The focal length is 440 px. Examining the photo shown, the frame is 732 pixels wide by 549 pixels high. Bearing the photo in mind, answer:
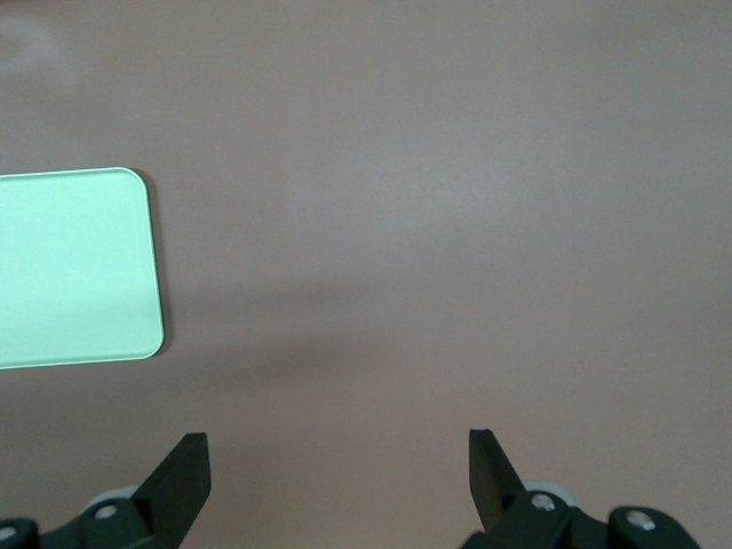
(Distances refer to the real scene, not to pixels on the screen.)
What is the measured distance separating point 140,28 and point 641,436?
0.905 metres

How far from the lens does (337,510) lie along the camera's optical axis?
0.657m

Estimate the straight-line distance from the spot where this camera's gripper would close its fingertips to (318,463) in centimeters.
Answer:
53.4

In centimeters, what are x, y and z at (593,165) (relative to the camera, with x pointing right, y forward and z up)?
(30.7, 60.2, 15.2)

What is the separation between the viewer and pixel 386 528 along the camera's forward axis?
660 millimetres

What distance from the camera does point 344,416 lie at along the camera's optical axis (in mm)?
641

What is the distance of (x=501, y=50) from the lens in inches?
23.05

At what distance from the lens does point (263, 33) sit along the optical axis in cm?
58.3

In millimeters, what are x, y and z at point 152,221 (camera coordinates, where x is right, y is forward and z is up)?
(-299, 609, 76)

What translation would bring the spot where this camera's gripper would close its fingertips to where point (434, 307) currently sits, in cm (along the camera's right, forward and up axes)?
(10.2, 46.0, 1.6)

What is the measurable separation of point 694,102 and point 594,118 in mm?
137

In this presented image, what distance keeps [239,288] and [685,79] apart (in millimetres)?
670

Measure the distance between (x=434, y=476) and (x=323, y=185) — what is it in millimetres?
451

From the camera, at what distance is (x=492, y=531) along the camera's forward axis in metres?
0.091

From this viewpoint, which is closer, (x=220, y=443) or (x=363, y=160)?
(x=363, y=160)

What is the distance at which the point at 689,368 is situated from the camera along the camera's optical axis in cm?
63.4

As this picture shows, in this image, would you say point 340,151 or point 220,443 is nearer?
point 340,151

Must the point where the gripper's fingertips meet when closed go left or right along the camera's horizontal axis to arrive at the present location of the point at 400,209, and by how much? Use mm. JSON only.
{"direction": "right", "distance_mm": 55}

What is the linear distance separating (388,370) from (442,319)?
0.105m

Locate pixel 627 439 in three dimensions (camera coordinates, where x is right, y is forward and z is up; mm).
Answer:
(381, 646, -241)

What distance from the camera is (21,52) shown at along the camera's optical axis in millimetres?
584

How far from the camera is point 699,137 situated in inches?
23.55

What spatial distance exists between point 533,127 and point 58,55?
643mm

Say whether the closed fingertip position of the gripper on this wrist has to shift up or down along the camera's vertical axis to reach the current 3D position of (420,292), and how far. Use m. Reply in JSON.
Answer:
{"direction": "up", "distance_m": 0.037}
